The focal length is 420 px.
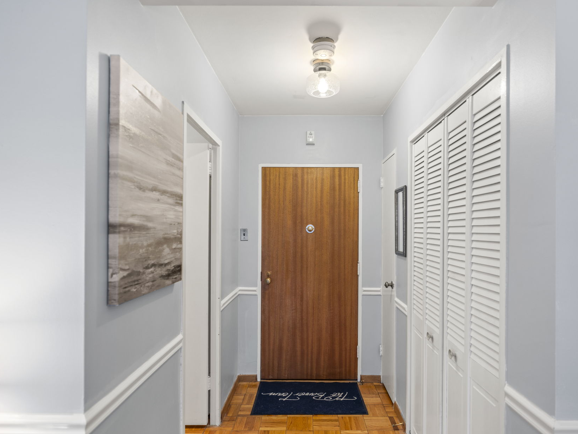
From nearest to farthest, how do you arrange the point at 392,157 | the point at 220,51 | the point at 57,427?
1. the point at 57,427
2. the point at 220,51
3. the point at 392,157

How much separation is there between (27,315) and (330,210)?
2.77 metres

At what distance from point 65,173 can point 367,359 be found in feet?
10.3

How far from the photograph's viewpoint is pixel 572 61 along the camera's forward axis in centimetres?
110

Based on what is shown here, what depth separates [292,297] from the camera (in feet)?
12.1

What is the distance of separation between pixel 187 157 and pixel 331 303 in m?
1.78

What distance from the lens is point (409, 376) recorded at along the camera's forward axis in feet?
8.67

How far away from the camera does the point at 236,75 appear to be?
2.78 m

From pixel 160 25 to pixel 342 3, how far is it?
0.75 meters

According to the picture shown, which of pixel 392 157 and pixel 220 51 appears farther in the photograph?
pixel 392 157

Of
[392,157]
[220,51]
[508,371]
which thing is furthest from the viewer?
[392,157]

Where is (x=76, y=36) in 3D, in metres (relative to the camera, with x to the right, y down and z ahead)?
(-0.57, -0.49, 1.16)

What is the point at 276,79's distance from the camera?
9.34 ft

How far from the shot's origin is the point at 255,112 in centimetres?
366

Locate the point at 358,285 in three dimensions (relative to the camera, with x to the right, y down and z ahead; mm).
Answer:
(619, 603, 3658)

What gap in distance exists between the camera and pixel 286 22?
2.06 meters

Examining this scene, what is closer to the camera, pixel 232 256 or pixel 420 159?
pixel 420 159

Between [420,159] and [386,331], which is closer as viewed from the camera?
[420,159]

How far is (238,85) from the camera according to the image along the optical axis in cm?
297

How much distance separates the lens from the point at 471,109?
1681mm

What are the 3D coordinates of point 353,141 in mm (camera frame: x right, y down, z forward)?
(576, -665, 3709)

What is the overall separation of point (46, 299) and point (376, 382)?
310cm

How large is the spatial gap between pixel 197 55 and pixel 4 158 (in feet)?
4.45
